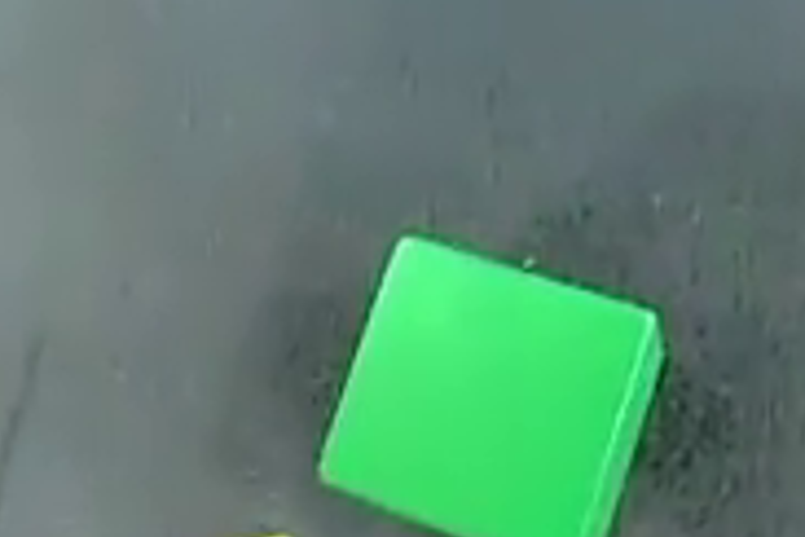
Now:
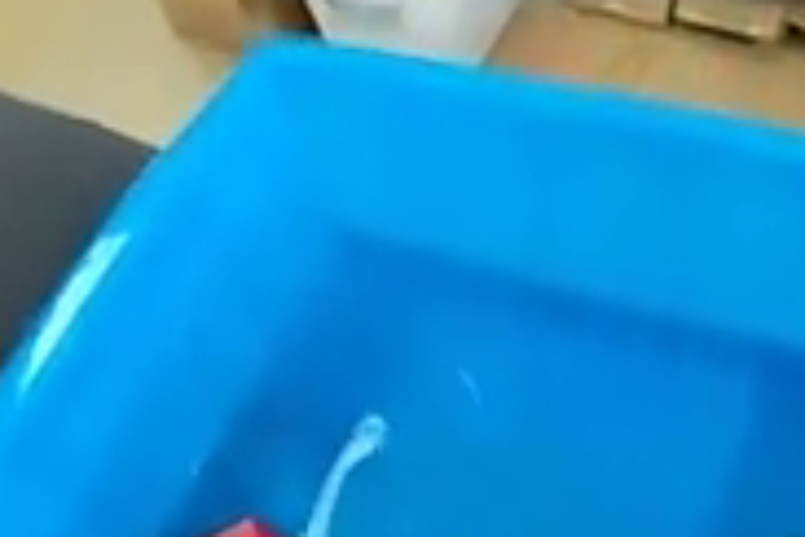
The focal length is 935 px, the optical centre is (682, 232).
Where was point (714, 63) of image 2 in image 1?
out of view
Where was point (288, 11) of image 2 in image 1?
out of view
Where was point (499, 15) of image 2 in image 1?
out of view
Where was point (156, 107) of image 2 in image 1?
out of view
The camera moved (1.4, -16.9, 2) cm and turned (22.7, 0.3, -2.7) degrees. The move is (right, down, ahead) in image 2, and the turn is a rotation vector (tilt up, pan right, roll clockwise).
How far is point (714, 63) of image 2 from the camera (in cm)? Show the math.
Match in image 1: out of view, so can't triangulate
Depth by eye: about 140.6 cm
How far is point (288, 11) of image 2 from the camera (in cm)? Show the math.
Match in image 1: out of view, so can't triangulate
Depth by eye: about 139.1 cm
